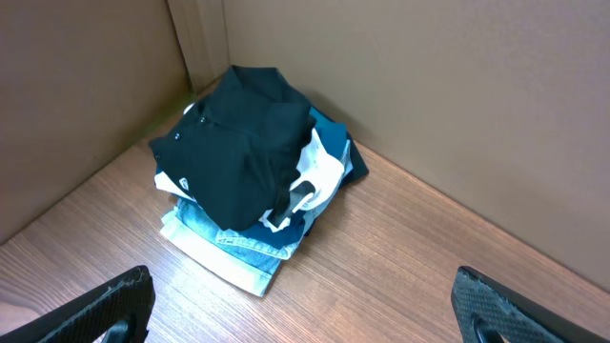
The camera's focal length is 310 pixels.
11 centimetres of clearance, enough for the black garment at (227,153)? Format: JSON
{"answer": false}
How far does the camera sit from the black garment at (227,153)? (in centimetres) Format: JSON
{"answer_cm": 39}
